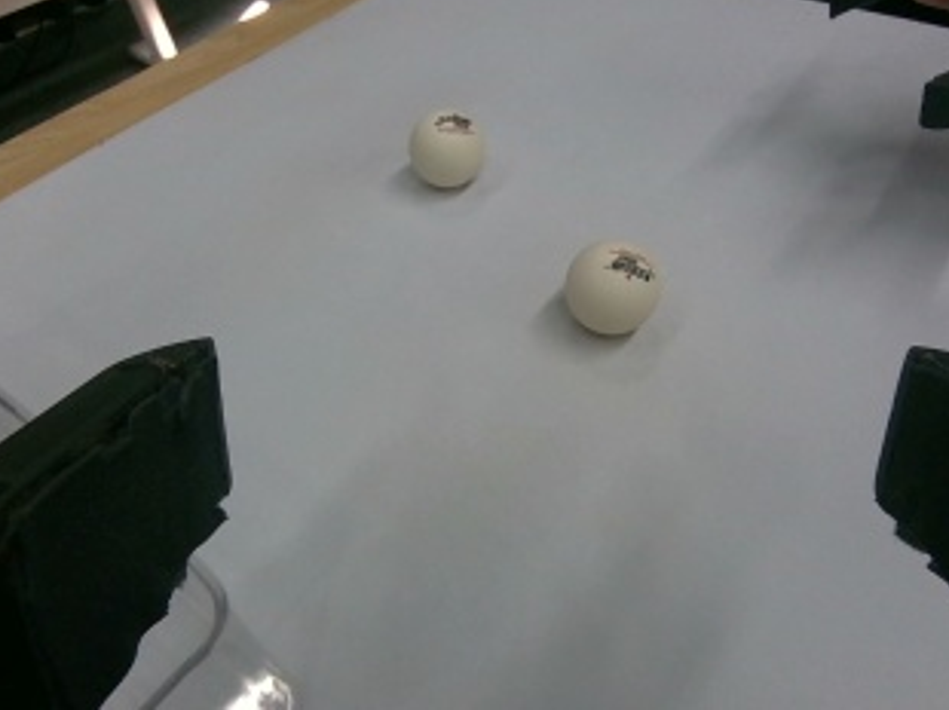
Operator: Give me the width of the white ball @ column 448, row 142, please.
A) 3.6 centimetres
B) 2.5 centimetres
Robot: A) 3.6 centimetres
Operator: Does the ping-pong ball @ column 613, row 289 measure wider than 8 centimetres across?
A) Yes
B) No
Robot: B) No
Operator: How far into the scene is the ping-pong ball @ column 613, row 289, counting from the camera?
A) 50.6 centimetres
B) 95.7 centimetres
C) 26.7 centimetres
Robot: C) 26.7 centimetres
